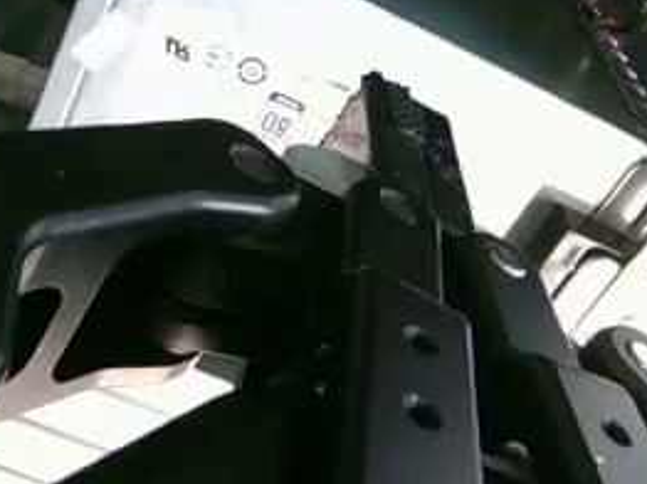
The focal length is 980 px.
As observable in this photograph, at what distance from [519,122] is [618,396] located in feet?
0.423

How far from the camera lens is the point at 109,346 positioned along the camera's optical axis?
111 millimetres

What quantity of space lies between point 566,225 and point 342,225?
0.127 m

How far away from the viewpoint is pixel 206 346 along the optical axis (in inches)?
4.61

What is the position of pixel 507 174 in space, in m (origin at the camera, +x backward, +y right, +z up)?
(-0.230, 0.043, 0.016)

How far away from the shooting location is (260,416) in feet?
0.288

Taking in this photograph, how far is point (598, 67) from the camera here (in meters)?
0.252

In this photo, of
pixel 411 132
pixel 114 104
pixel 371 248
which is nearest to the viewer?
pixel 371 248

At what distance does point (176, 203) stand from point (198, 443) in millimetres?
29

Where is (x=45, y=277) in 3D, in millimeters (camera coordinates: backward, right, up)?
(-91, -26, -3)

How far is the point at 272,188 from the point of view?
0.362ft

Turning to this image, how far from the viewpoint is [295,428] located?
88mm

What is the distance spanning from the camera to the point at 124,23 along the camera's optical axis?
8.36 inches

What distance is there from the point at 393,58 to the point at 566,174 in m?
0.050

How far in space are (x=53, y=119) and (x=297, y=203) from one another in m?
0.131

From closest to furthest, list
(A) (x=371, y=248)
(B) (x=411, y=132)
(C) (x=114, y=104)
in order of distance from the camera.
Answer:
(A) (x=371, y=248) → (B) (x=411, y=132) → (C) (x=114, y=104)

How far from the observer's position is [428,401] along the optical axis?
8.7cm

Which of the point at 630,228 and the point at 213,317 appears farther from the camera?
the point at 630,228

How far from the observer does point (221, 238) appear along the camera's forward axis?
0.356 feet

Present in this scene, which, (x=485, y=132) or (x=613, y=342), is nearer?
(x=613, y=342)

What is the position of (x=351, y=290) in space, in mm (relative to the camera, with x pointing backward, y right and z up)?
(-100, 3, -5)

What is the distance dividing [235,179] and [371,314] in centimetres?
2.4
